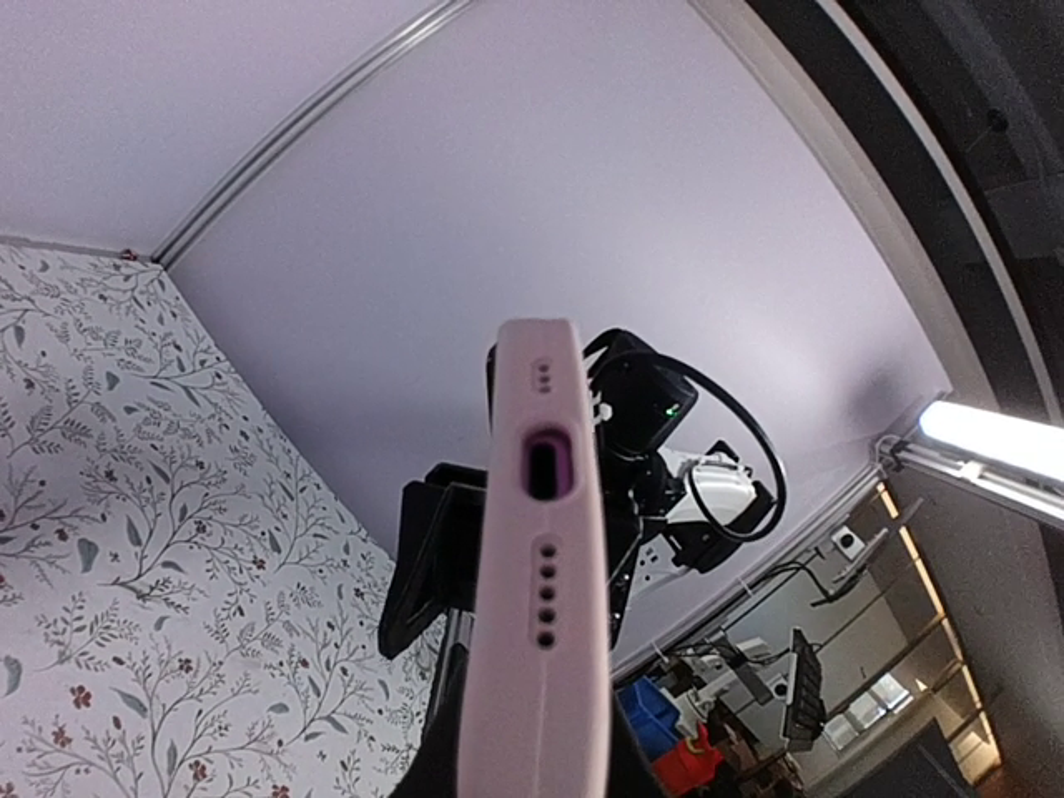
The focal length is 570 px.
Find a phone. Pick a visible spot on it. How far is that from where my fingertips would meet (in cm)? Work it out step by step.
Where the fingertips would meet: at (528, 677), depth ≈ 9.4 cm
Phone: at (534, 730), depth ≈ 5.1 cm
Ahead = object depth − fingertip depth = 5.1 − 9.4 = -4.3 cm
Right of the fingertips ≈ 0.0 cm
Down from the fingertips ≈ -1.7 cm
Total distance = √(ahead² + right² + down²) = √((-4.3)² + 0.0² + (-1.7)²) = 4.6 cm
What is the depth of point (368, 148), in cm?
78.0
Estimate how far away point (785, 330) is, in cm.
83.2
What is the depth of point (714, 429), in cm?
83.0
